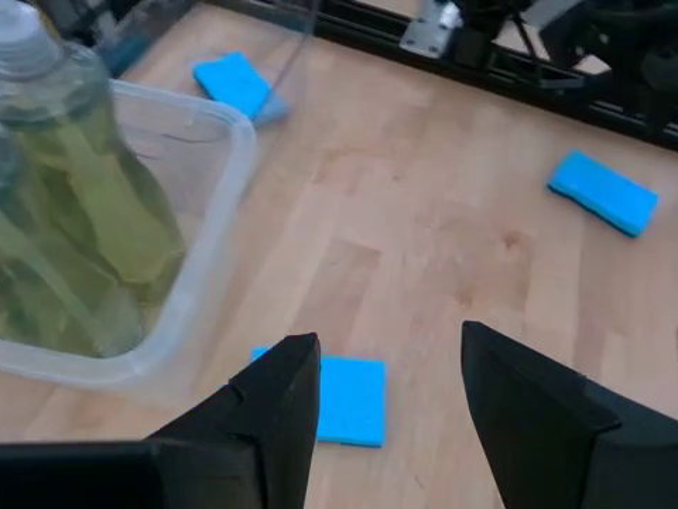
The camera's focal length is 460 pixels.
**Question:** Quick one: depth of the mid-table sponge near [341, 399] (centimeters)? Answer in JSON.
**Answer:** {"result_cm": 33.7}

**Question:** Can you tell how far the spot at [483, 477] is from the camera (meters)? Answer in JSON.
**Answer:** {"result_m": 0.331}

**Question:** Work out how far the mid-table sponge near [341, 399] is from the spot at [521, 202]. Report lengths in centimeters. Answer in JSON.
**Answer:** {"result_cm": 28.7}

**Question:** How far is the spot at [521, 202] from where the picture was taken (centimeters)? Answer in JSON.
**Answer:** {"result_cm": 47.9}

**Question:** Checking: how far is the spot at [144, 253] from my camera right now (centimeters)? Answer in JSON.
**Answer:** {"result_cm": 32.8}

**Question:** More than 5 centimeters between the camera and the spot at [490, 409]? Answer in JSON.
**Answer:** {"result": true}

